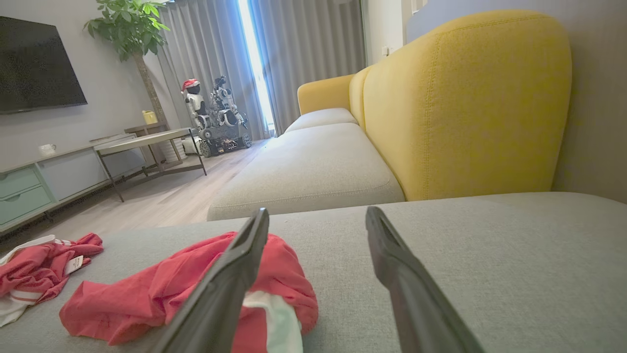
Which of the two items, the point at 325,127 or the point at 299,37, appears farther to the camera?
the point at 299,37

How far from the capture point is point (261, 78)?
3.611 metres

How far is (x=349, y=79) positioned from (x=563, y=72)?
2.492m

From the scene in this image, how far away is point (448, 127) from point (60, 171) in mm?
2686

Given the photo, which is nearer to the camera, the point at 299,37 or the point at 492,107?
the point at 492,107

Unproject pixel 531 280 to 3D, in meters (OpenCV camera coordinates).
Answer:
(0.214, 0.082, 0.230)

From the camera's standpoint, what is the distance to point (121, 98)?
2788mm

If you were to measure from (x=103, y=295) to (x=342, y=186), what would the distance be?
0.517m

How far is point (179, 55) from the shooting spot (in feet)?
11.565

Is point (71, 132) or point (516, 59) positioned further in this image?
point (71, 132)

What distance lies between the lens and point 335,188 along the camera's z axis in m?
0.644

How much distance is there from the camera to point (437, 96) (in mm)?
482

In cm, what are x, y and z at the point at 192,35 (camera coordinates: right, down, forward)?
(-176.7, -234.9, 342.2)

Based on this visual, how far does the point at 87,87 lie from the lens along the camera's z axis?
239.1 cm

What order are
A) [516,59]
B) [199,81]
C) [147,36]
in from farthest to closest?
[199,81]
[147,36]
[516,59]

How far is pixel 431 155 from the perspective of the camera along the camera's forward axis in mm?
534

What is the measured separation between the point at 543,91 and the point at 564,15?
172mm

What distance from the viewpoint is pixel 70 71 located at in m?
2.172

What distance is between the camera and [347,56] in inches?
133.87

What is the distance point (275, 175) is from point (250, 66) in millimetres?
3462

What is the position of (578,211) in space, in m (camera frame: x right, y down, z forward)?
(0.382, 0.021, 0.331)

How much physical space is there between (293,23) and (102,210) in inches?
126.24

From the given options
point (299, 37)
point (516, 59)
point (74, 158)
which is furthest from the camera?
point (299, 37)
